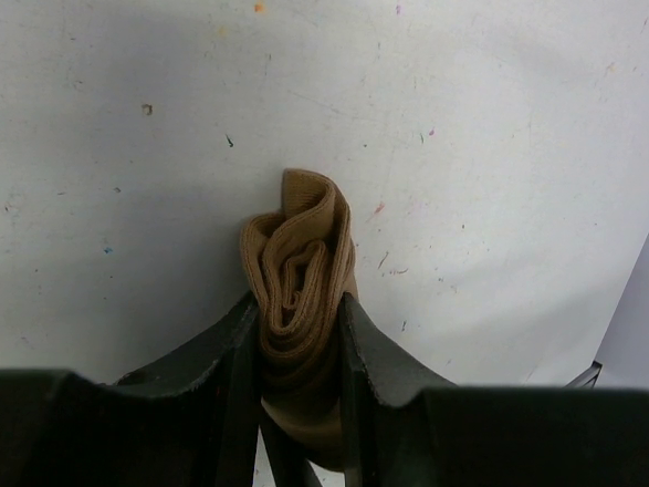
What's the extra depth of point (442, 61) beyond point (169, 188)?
2.2in

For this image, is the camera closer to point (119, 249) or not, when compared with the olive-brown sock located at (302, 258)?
yes

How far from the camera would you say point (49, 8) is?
3.7in

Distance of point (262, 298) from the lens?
5.1in

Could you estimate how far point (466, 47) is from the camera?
7.4in

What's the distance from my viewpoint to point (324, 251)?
5.8in

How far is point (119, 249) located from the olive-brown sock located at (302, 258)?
2.2in

